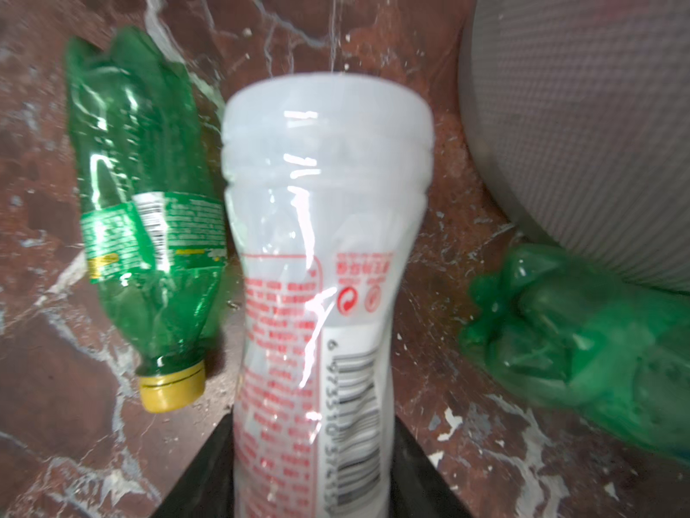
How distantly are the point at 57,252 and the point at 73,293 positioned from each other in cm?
2.5

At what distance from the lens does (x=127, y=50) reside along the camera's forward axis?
0.11 metres

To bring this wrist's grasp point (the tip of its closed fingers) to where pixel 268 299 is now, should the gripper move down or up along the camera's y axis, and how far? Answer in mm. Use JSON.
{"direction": "up", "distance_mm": 42}

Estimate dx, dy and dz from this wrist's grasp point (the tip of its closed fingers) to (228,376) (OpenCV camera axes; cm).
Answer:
(-5.2, 1.1, 6.4)

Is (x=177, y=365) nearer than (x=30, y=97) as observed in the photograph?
Yes

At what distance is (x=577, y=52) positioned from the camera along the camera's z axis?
0.337 feet

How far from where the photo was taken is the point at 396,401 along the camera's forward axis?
16.5 cm

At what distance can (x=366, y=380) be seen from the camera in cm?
6.8

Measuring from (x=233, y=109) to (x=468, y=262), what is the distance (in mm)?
144

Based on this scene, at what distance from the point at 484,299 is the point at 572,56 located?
9.1 cm

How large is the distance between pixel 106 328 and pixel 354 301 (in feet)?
0.54

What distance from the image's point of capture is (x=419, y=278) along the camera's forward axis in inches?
6.61

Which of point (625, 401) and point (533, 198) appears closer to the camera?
point (625, 401)

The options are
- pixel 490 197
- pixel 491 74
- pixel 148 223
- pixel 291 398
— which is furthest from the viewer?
pixel 490 197

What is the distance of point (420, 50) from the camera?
0.17 meters

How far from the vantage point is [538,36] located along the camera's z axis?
116mm

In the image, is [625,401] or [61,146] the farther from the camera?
[61,146]

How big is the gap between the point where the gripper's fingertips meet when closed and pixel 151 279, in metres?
0.09

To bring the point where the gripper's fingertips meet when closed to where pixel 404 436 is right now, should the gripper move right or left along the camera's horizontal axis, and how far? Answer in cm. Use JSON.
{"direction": "right", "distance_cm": 2.9}

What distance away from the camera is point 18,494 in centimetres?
14.2

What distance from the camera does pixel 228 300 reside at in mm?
158

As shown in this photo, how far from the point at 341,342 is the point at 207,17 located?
0.636ft

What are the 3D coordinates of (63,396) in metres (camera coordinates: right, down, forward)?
(-0.162, 0.074, 0.146)

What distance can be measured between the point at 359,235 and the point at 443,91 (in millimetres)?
145

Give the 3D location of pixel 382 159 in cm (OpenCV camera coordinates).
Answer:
(0.8, -2.1, 6.7)

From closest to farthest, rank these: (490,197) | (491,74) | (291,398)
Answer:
(291,398) → (491,74) → (490,197)

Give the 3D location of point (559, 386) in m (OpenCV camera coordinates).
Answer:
(0.077, 0.044, 0.117)
